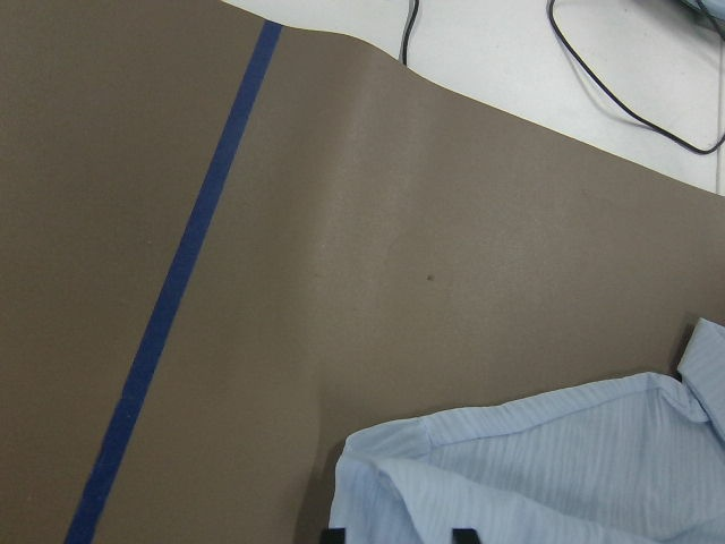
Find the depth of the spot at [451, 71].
44.5 cm

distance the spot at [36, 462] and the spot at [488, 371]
20.7 cm

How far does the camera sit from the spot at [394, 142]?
29.3 cm

